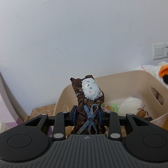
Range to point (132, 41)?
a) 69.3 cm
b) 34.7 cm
b)
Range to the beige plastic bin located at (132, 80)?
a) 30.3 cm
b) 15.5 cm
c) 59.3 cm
a)
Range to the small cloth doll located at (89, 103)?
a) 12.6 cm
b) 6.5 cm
a)
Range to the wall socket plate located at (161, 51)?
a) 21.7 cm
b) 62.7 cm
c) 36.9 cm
c)
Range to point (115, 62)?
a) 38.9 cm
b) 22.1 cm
a)
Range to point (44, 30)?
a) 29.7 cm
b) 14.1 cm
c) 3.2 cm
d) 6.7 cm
a)
